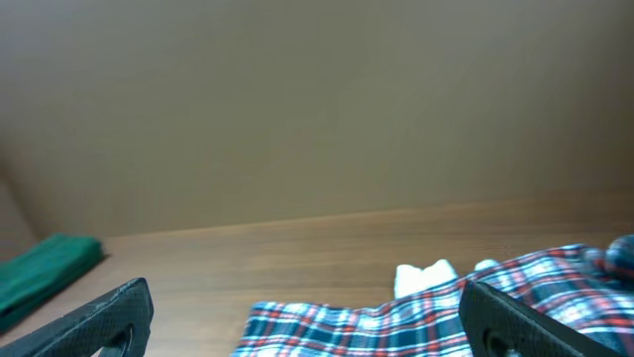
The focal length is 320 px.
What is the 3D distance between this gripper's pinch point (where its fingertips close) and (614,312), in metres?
0.232

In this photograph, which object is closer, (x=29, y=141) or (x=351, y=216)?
(x=351, y=216)

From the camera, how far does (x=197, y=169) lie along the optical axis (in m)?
0.702

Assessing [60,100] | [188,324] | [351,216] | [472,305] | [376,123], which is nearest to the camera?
[472,305]

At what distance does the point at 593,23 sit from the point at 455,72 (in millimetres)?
188

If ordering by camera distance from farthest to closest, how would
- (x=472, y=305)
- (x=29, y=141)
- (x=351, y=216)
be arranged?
(x=29, y=141), (x=351, y=216), (x=472, y=305)

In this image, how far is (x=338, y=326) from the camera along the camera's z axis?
344 mm

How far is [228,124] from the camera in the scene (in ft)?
2.120

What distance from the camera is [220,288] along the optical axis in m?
0.504

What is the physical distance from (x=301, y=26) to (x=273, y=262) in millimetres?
403

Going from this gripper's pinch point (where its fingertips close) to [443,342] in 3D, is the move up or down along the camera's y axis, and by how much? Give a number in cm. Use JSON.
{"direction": "down", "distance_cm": 10.7}

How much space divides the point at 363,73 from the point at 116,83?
20.32 inches

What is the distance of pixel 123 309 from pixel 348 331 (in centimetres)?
29.7

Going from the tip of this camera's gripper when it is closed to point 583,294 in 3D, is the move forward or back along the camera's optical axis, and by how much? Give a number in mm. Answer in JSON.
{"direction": "forward", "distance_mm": 141}

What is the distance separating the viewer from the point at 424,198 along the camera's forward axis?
608 millimetres

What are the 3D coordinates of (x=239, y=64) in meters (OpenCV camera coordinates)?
(-0.139, -0.209, 0.596)

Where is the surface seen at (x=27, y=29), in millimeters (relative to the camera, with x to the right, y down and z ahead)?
(-606, -314, 674)

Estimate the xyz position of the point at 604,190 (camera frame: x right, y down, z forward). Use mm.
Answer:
(478, 22, 523)

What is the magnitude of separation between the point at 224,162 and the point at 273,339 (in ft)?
1.413

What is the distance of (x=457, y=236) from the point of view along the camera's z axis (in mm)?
493

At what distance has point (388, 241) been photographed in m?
0.524

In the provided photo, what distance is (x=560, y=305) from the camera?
237mm

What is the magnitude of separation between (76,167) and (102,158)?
92mm

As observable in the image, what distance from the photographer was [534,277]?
0.933 ft

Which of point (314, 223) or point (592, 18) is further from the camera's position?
point (314, 223)

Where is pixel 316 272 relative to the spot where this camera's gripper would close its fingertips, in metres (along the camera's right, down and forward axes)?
(0.004, 0.108, 0.392)
